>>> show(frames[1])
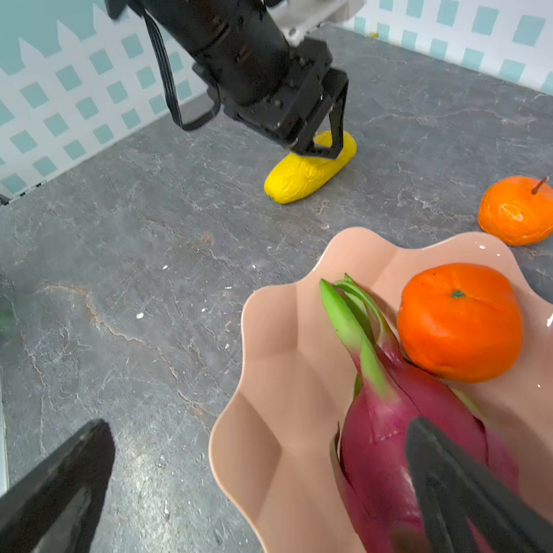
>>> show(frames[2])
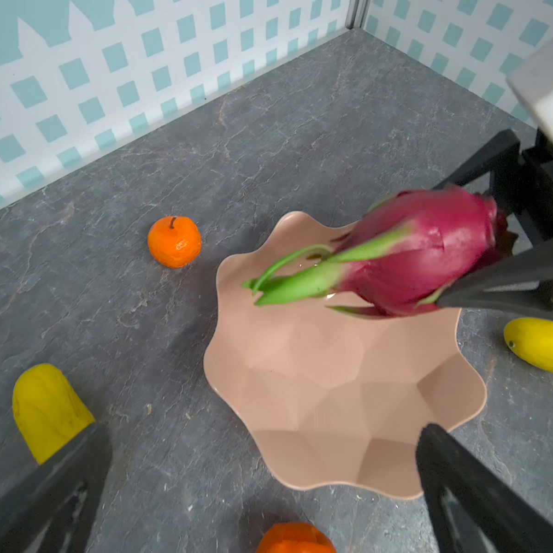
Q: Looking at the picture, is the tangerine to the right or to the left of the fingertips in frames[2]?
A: left
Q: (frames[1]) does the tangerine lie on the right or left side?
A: right
